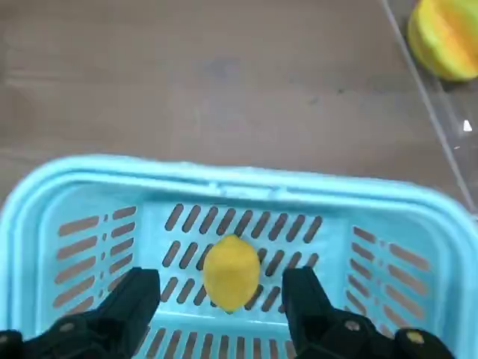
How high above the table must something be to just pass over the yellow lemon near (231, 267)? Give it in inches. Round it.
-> 2 inches
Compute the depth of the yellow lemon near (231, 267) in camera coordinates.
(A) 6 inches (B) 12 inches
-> B
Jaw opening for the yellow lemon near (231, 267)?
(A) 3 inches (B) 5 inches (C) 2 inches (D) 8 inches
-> A
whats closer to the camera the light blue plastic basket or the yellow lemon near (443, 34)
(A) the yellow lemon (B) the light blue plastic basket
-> B
